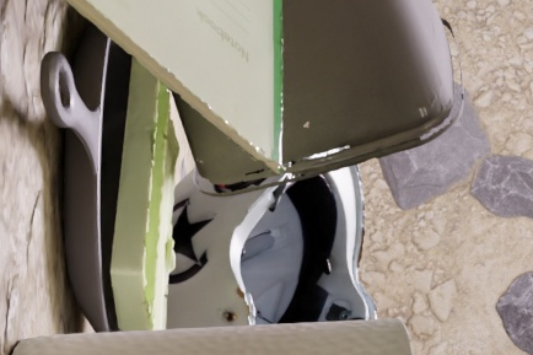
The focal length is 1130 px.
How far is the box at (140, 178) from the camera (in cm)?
68.3
